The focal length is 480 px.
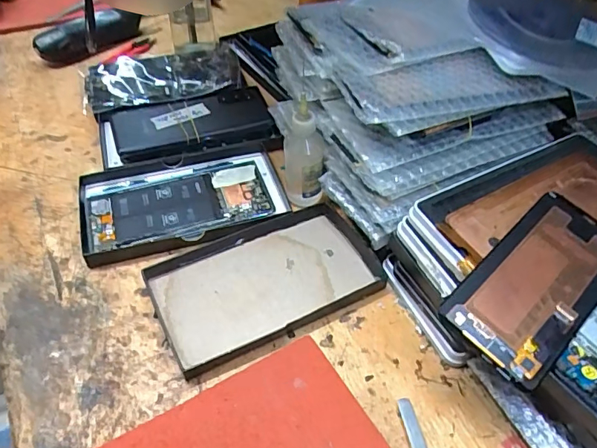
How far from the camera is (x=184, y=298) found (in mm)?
373

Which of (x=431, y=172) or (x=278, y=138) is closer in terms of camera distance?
(x=431, y=172)

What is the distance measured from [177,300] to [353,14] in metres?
0.26

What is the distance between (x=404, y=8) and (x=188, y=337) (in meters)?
0.29

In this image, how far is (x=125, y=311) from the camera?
0.37 meters

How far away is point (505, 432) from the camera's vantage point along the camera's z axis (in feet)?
1.02

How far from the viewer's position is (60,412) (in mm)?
315

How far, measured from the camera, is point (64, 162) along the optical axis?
0.48 meters

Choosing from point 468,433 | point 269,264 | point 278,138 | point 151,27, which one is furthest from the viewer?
point 151,27

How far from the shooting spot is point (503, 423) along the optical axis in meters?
0.32

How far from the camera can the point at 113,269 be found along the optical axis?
0.39 metres

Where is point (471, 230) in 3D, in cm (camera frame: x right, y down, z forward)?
(12.0, 0.4, 33.3)

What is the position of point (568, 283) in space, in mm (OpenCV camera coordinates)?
(167, 37, 296)

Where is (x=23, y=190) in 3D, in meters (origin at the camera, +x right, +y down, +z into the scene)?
(-0.258, -0.032, 0.447)

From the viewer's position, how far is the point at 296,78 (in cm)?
41.3

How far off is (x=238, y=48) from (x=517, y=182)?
38.7 centimetres

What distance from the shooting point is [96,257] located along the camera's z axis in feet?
1.28

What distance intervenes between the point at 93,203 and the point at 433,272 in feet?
0.96

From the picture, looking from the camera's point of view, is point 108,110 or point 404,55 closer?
point 404,55

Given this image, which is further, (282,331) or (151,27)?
(151,27)

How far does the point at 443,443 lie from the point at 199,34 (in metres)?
0.54

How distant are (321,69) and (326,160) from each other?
73mm

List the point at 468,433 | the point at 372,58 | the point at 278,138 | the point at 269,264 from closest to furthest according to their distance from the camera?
the point at 468,433 → the point at 372,58 → the point at 269,264 → the point at 278,138
